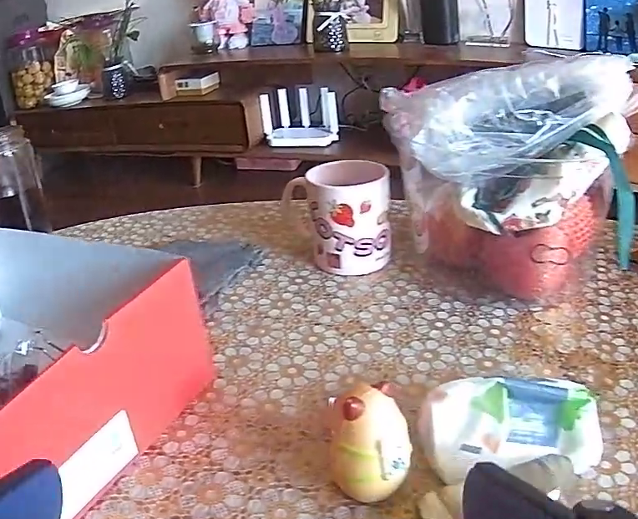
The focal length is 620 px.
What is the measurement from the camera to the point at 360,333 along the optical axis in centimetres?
52.1

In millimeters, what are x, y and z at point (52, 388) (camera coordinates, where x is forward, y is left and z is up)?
(324, 150, -71)

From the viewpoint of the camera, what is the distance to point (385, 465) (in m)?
0.331

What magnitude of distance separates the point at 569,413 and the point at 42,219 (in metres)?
0.570

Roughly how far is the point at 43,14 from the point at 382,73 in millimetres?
1562

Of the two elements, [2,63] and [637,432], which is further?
[2,63]

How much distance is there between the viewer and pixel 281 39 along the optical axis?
84.07 inches

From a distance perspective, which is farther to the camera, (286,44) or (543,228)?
(286,44)

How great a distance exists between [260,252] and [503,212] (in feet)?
0.856

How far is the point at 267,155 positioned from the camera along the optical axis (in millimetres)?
2090

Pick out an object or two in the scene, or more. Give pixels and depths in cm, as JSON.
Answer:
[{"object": "white-green packet", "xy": [513, 429], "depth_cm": 35.3}, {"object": "red cardboard box", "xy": [96, 370], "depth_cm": 35.7}, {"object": "yellow hamster toy", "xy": [369, 441], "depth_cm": 32.9}]

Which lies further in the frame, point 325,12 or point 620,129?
point 325,12

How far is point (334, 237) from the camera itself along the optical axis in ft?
1.954

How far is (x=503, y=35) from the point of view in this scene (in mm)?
1910

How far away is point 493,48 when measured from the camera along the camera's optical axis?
1829 mm

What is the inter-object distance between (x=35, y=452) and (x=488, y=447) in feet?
0.870

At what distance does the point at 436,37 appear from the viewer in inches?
74.87

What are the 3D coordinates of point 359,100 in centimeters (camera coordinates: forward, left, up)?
(215.3, -14.7, 56.0)
